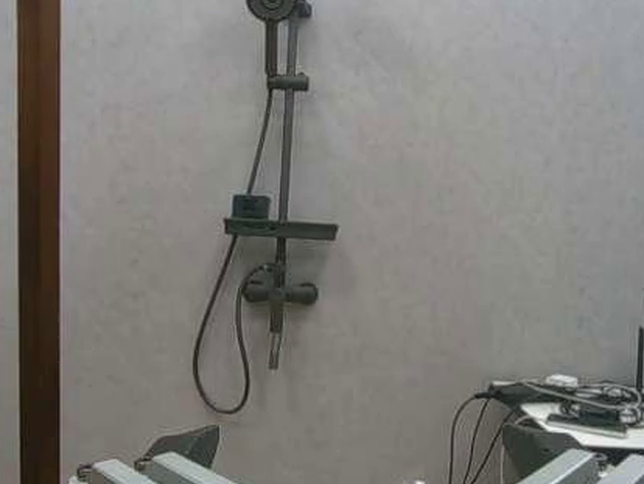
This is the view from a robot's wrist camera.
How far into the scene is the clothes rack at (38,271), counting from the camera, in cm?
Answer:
81.1
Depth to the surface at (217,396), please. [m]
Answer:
1.634
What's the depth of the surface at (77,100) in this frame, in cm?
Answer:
163.4
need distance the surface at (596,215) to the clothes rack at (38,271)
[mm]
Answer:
1382
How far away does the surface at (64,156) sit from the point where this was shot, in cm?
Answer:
163.6
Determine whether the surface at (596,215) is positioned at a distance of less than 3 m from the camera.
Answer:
Yep
